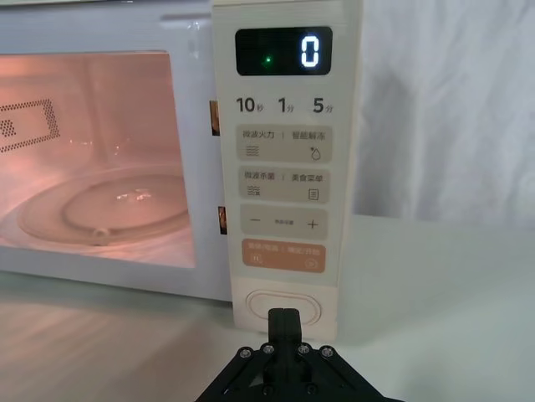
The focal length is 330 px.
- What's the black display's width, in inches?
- 0.9 inches
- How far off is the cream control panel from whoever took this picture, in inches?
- 8.0 inches
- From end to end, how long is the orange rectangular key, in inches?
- 2.3 inches
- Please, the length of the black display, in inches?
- 2.0 inches
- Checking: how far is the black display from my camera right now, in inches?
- 7.0 inches
